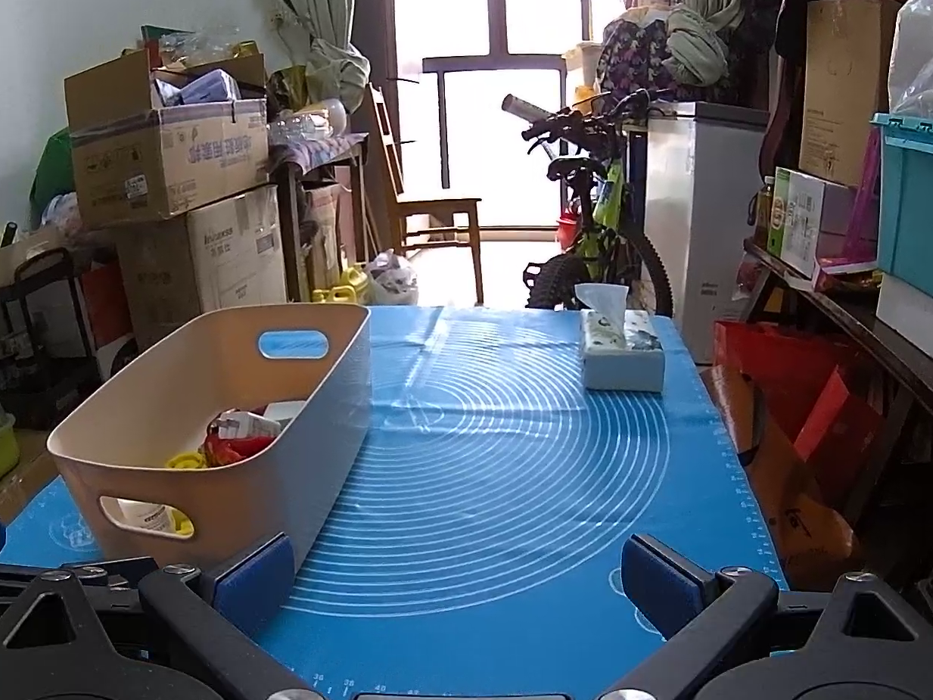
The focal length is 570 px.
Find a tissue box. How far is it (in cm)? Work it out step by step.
Pixel: (617, 362)
Edges: (581, 350), (663, 351)
Apparent size = sqrt((663 - 581)^2 + (351 - 350)^2) = 82 px
Actual size: about 9.0 cm
Depth = focal length * actual size / apparent size = 570 * 9.0 / 82 = 62.6 cm
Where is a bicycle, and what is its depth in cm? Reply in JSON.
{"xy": [609, 249], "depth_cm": 122.5}
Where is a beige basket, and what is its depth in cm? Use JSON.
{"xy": [155, 409], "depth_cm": 47.2}
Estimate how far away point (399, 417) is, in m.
0.58
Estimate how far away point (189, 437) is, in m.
0.53
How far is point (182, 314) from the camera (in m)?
1.16
